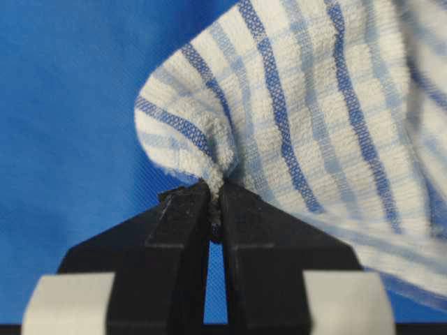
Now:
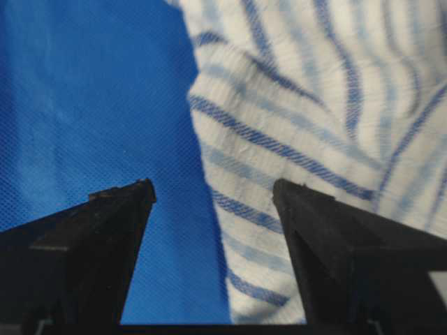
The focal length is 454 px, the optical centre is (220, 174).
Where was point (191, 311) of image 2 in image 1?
out of view
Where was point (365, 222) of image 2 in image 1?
on the gripper
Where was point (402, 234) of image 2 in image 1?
on the gripper
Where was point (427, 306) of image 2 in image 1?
on the gripper
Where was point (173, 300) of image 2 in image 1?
out of view
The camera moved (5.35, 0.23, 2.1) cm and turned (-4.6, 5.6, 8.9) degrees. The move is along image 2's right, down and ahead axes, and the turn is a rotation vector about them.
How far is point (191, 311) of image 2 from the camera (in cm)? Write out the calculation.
Match in image 1: out of view, so can't triangulate
Depth ≈ 19.0 cm
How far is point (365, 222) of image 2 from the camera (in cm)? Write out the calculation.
Match in image 1: it moves with the camera, so can't triangulate
Depth ≈ 10.2 cm
